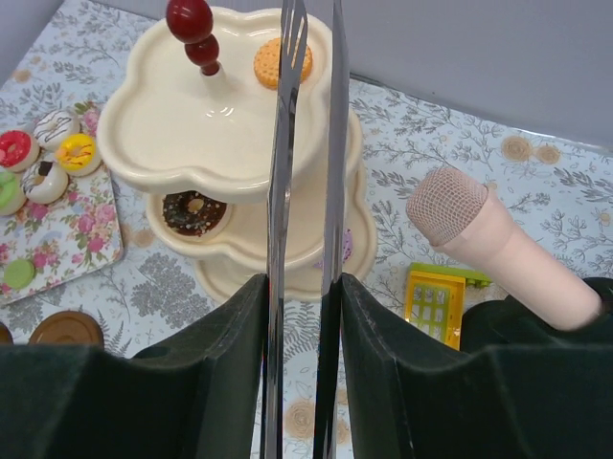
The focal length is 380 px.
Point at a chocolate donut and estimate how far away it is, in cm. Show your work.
Position in the image: (192, 214)
Edges: (163, 213), (224, 213)
Size in the image = 224 - 163 = 61 px
Physical size: about 6.1 cm
Depth = focal length * physical size / size in the image = 380 * 6.1 / 61 = 38.0 cm
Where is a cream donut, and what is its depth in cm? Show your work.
Position in the image: (58, 124)
Edges: (38, 141), (74, 114)
Size in the image = sqrt((74 - 38)^2 + (141 - 114)^2) = 45 px
Physical size: about 7.0 cm
Depth = focal length * physical size / size in the image = 380 * 7.0 / 45 = 59.1 cm
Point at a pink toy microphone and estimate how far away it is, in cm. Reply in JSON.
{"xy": [466, 225], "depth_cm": 20.8}
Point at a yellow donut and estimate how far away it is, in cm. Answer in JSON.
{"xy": [75, 153], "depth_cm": 56.9}
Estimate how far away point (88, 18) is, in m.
0.693
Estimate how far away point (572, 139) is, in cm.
50.2
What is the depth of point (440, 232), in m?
0.216
